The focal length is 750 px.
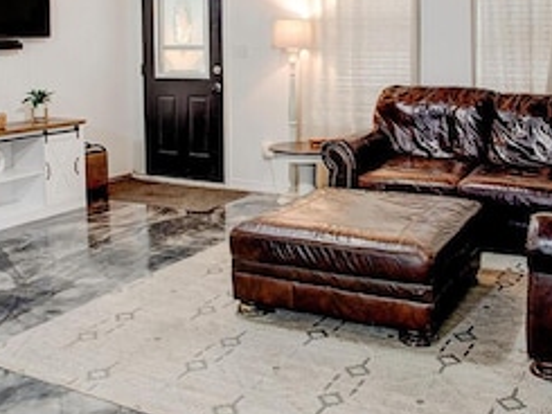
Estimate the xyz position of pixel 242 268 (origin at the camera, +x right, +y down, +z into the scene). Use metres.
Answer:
(-0.16, 0.28, 3.62)

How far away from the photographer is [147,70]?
690 cm

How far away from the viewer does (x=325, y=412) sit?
2819mm

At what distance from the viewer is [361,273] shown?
3.35 metres

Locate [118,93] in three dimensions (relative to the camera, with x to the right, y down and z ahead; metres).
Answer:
(-1.46, -1.07, 6.91)

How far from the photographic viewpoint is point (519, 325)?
11.7 feet

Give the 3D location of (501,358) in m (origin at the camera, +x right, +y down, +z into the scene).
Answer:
(0.94, 0.62, 3.22)

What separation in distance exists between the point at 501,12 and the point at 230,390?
3.54 m

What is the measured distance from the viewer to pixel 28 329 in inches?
143

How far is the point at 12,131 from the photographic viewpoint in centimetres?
531

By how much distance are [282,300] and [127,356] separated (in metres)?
0.74

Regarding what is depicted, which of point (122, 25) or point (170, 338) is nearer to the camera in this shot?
point (170, 338)

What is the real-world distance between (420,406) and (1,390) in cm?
160

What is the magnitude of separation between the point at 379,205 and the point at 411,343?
2.51 feet

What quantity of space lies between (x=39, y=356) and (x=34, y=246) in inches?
69.5

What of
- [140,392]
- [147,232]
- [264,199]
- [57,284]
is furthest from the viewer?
[264,199]

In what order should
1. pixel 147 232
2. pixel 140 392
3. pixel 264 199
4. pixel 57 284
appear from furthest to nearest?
pixel 264 199
pixel 147 232
pixel 57 284
pixel 140 392

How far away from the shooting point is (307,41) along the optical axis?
571cm

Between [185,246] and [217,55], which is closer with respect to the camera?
[185,246]

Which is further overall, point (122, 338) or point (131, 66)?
point (131, 66)

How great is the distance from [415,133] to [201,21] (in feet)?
7.74

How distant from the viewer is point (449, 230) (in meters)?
3.49

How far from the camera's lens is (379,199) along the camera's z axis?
3.98 m
